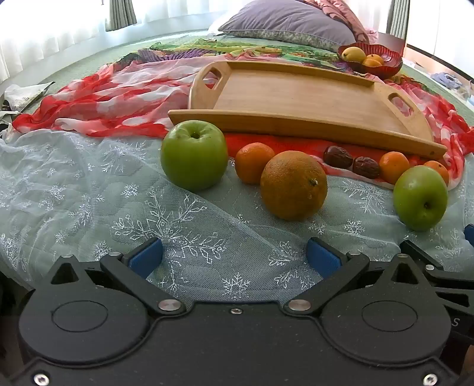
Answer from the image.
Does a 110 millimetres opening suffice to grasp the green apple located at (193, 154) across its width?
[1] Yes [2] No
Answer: [1]
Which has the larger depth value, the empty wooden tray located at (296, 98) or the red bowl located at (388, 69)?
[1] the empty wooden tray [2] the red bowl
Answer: [2]
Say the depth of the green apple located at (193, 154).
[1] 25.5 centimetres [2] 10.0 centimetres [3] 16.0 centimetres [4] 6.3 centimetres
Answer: [3]
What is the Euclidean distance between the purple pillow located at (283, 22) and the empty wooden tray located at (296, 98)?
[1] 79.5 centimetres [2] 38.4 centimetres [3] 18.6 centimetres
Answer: [1]
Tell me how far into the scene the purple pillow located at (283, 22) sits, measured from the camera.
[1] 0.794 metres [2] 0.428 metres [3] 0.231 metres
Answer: [1]
